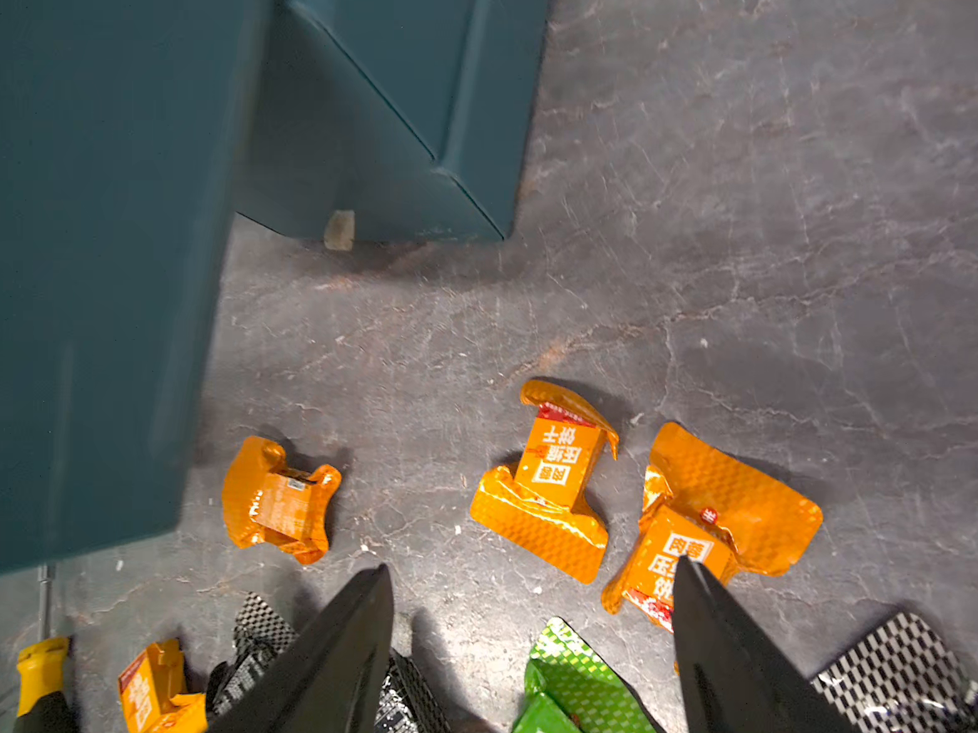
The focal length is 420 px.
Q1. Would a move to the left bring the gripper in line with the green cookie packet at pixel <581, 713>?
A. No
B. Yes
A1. A. No

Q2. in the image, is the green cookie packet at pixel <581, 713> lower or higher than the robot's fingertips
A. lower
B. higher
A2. A. lower

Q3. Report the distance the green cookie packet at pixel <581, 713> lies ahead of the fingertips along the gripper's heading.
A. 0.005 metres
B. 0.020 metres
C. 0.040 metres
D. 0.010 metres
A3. C. 0.040 metres

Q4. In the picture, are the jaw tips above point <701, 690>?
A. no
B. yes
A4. B. yes

